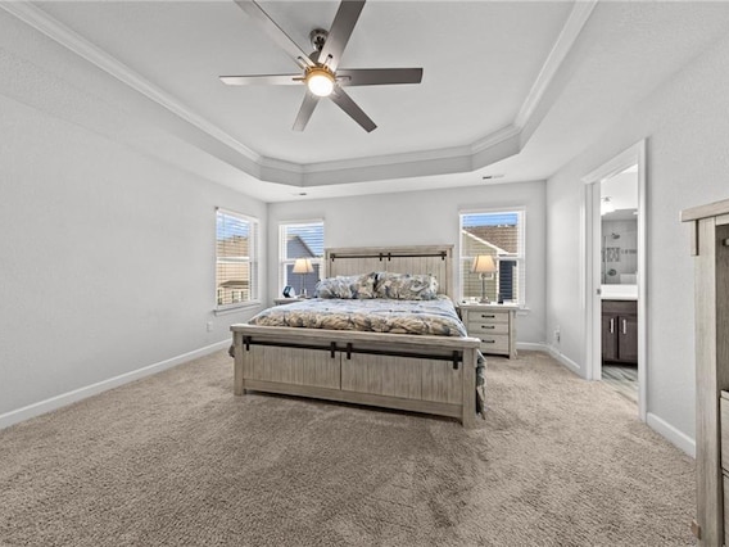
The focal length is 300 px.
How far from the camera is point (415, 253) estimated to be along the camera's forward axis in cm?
459

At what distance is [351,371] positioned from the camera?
96.3 inches

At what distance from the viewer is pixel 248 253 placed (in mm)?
5075

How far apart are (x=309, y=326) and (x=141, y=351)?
2056mm

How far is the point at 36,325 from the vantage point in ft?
7.83

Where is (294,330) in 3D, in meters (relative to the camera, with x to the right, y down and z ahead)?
(-0.60, 0.49, 2.56)

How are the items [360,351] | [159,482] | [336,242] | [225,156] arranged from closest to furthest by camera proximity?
[159,482] < [360,351] < [225,156] < [336,242]

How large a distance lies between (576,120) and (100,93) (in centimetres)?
380

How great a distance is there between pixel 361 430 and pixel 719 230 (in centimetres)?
206

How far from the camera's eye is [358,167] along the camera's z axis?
4.29 metres

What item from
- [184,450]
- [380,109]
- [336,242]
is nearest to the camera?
[184,450]

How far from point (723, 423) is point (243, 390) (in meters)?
2.93

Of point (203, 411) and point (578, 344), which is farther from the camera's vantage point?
point (578, 344)

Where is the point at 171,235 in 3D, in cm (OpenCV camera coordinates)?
(-231, -45, 358)

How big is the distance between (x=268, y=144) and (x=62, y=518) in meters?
3.61

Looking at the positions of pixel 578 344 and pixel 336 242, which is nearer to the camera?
pixel 578 344

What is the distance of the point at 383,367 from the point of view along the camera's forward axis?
7.76 feet

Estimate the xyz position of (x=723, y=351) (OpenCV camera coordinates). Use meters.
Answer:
(1.14, 0.25, 0.95)

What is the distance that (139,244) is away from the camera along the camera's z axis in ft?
10.5

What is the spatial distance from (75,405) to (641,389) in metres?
4.56

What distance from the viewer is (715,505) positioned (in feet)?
3.20

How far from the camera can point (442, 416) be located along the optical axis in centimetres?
234

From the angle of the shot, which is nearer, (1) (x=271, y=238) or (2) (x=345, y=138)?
(2) (x=345, y=138)
